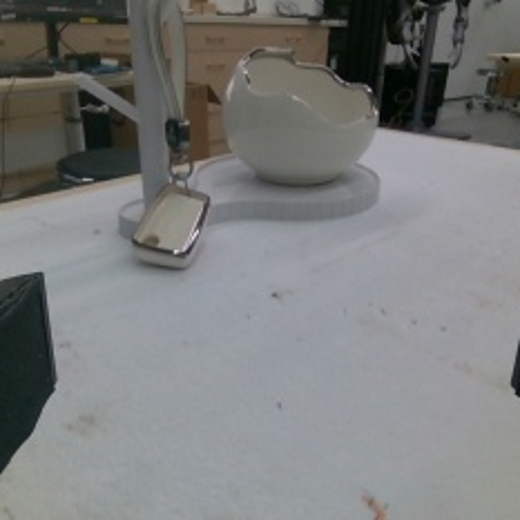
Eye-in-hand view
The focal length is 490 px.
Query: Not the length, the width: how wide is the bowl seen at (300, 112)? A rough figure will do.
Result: about 12 cm
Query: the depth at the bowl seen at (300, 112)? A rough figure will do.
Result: about 37 cm
